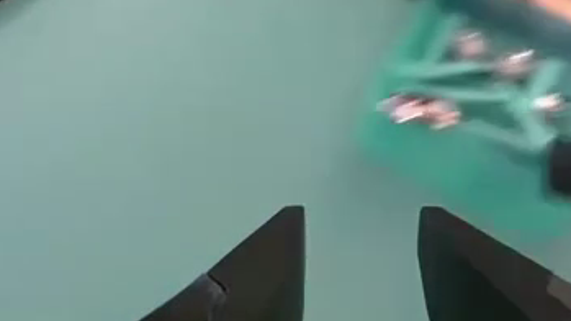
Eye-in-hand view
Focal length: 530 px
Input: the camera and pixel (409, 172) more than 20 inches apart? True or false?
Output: False
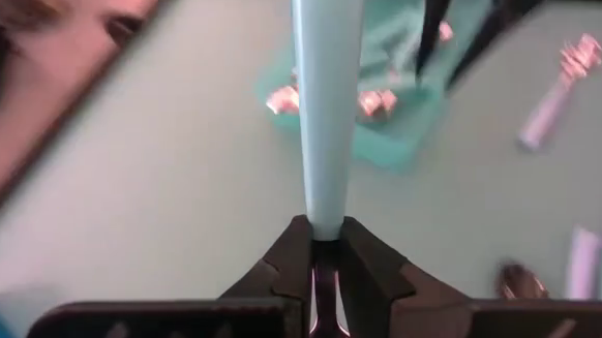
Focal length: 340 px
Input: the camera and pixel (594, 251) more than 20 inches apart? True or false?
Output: False
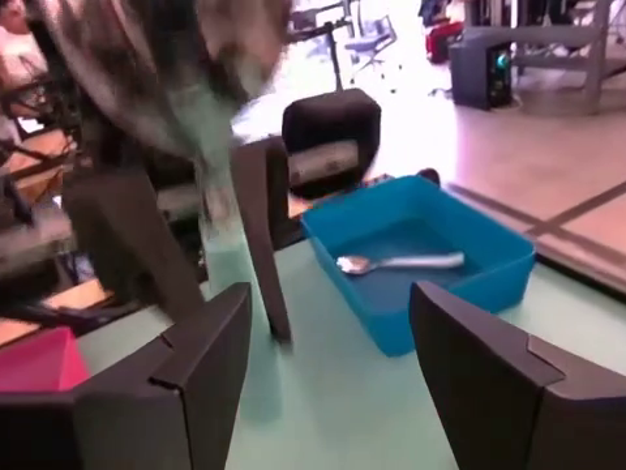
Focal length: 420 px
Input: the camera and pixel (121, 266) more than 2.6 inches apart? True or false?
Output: True
